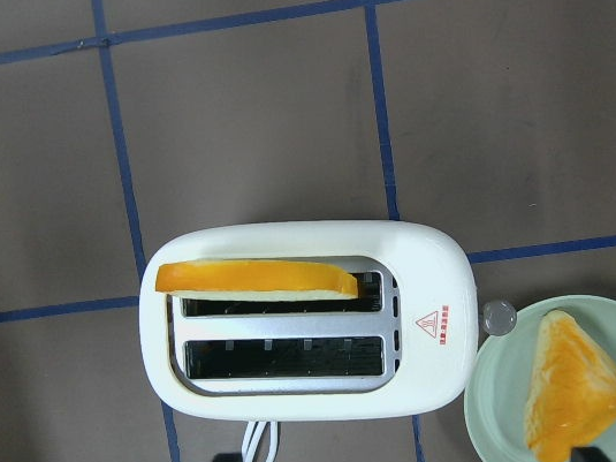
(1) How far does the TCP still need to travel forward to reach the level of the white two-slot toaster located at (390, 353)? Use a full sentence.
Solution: Ignoring sideways offset, the white two-slot toaster located at (390, 353) is ahead of the fingertips along the gripper's axis by 0.186 m.
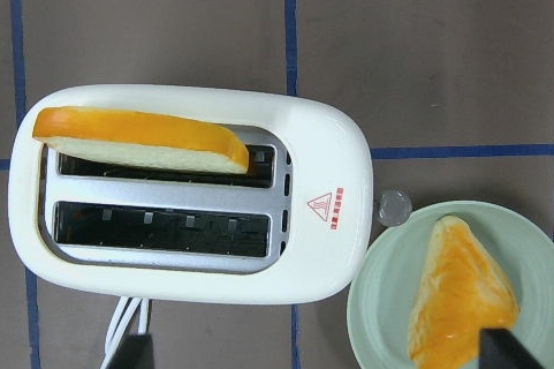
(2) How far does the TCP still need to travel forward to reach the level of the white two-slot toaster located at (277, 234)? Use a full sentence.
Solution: Ignoring sideways offset, the white two-slot toaster located at (277, 234) is ahead of the fingertips along the gripper's axis by 0.164 m.
